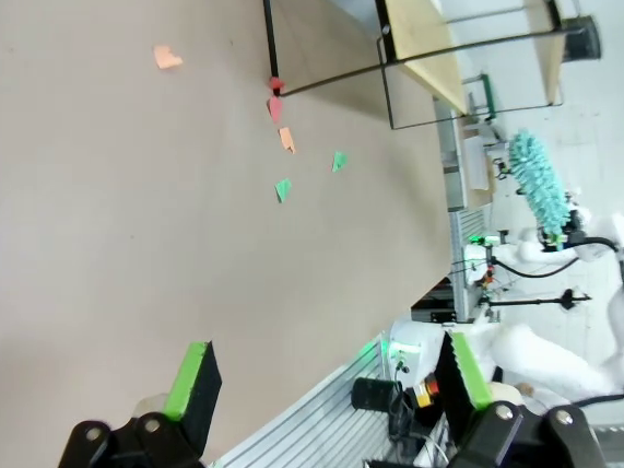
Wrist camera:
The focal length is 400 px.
Distance between pixel [589, 151] and pixel [388, 184] please
Use millimetres. Leave out the unit.
2958
Would pixel [275, 454] be farther from the viewpoint than pixel [388, 184]?
no
Please tell me whether pixel [567, 115] or pixel [275, 455] is farther from the camera.
pixel [567, 115]
Relative to the camera, is pixel [266, 97] nearer than pixel [613, 97]?
yes
How much distance lies between pixel [613, 97] and pixel [266, 97], point to point? Use millimetres. Leave out the unit.
3380
How far away from the viewer does pixel [589, 151] sit? Use millimetres. Leave out the unit.
2680
